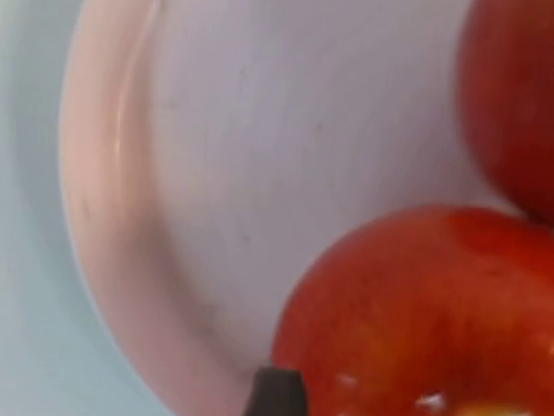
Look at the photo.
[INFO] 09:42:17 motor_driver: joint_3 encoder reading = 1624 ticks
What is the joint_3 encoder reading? 1624 ticks
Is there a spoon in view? No, there isn't.
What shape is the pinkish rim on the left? Curved, like part of a circle.
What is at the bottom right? It is a shiny, round red fruit, perhaps an apple or a tomato.
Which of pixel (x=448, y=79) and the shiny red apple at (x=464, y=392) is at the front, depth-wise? The closer one is the shiny red apple at (x=464, y=392).
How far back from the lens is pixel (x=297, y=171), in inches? 8.9 in or so.
